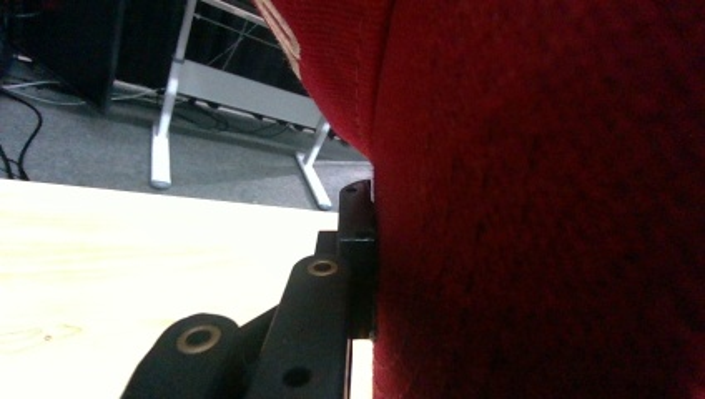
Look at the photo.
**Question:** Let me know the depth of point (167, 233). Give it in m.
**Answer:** I'd say 0.422 m.

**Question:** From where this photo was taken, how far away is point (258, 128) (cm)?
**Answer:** Somewhere near 204.4 cm.

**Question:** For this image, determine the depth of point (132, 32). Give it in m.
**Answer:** About 1.543 m from the camera.

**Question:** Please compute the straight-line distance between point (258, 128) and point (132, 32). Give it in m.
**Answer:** They're about 0.727 m apart.

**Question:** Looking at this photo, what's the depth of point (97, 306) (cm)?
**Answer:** About 31.8 cm.

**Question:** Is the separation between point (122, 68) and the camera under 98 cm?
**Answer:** No.

